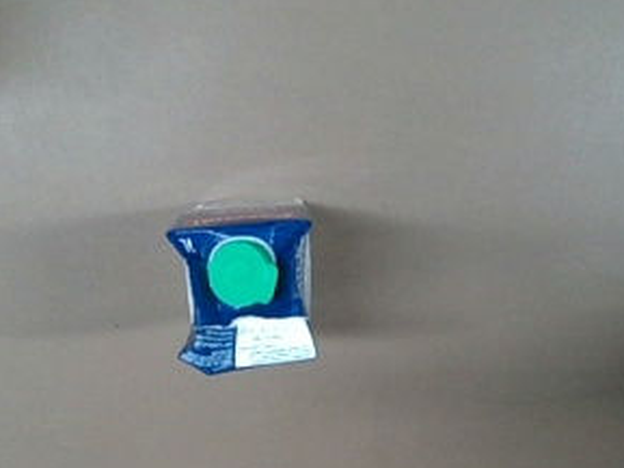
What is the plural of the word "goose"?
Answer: Geese
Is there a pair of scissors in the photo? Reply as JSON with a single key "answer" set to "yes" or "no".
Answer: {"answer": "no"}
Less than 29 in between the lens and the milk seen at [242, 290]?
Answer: yes
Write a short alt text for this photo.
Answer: A blue and white carton with a green cap, seen from above on a plain grey-brown surface.
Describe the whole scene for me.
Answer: The camera looks down on a single carton standing on a plain grey-brown surface. Its top is dark blue with a round green cap, and a flap at the front has a white printed panel. The rest of the surface is mostly bare, with soft shadows on either side of the carton.
